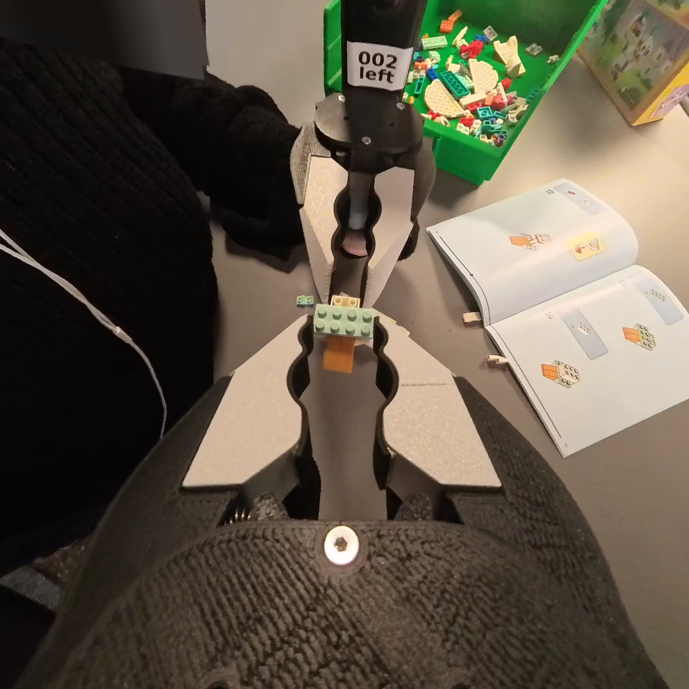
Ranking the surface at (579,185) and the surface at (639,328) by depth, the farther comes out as the surface at (579,185).
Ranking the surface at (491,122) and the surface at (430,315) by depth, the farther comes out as the surface at (491,122).
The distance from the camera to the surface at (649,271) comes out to 281 millimetres.
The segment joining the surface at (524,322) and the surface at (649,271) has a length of 136 millimetres.
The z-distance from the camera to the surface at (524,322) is 273 millimetres.
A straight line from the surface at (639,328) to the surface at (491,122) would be 282 millimetres long.
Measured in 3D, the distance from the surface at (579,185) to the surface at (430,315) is 237 millimetres.
